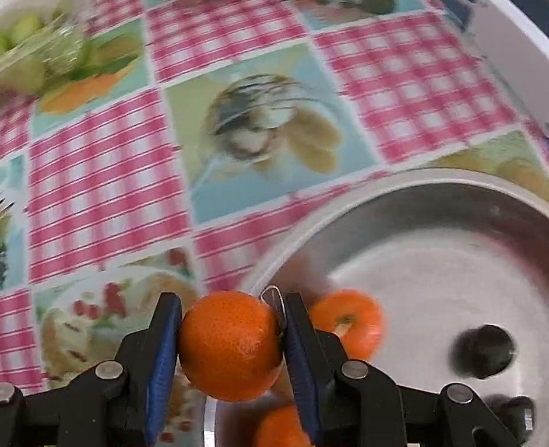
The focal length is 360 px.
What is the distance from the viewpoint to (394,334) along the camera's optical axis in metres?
0.176

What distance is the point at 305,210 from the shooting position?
8.08 inches

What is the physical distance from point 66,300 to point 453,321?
9.13 inches

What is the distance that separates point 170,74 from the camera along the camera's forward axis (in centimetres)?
25.2

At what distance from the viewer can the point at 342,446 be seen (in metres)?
0.071

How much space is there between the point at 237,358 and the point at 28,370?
7.08 inches

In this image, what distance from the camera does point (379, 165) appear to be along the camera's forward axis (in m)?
0.212

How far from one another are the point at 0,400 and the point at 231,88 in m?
0.234

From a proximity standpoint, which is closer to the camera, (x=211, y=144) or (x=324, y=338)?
(x=324, y=338)

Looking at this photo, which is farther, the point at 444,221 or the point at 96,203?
the point at 96,203

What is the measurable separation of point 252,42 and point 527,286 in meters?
0.259

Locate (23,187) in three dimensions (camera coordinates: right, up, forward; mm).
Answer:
(-198, 28, 232)

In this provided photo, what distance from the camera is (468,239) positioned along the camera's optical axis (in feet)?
0.598

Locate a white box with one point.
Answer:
(532,73)

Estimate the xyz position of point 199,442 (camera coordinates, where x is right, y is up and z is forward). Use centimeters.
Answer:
(-3.0, -9.8, 13.5)

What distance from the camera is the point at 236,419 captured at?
15.2 cm

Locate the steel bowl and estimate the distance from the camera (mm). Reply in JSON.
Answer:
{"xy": [520, 219], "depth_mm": 166}

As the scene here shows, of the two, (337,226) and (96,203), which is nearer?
(337,226)

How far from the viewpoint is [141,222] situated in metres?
0.212

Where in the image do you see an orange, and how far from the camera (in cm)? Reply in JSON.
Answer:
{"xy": [232, 353], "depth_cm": 10.1}
